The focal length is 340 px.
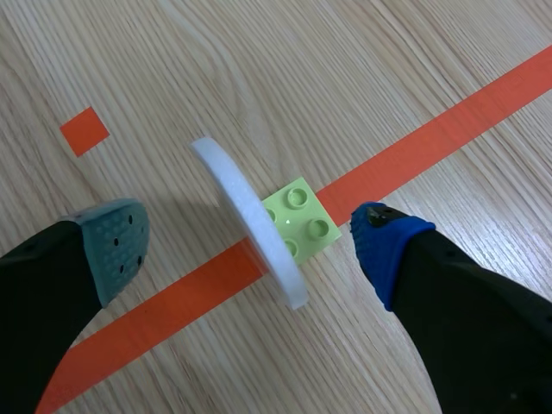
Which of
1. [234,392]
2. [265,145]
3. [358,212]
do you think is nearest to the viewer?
[358,212]

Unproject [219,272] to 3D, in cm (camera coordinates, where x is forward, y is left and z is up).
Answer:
(16.8, 3.1, -3.3)

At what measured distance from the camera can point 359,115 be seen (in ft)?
0.61

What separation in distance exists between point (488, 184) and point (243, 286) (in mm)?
142

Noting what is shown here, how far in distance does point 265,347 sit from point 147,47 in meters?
0.17

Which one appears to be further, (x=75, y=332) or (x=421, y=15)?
(x=421, y=15)

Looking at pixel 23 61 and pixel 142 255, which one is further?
pixel 23 61

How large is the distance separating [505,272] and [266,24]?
0.620ft

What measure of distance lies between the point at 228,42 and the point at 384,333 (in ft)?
0.58

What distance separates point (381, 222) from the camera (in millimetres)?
106

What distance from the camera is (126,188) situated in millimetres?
175

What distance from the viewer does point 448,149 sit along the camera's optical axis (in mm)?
184

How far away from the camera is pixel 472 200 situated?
17.9cm

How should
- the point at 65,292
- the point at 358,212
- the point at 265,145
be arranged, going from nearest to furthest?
the point at 65,292, the point at 358,212, the point at 265,145

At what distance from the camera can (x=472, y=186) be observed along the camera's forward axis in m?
0.18

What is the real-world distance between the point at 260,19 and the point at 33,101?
13.5 centimetres

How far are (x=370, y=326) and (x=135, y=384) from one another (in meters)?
0.12

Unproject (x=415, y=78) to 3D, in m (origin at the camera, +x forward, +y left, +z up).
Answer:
(0.192, -0.077, 0.073)

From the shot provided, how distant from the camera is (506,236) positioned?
176 mm

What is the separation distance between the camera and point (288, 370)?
160 millimetres

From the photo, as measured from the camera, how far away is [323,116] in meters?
0.19

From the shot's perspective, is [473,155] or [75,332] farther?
[473,155]

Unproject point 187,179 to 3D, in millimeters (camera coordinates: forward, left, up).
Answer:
(176, 49, 13)
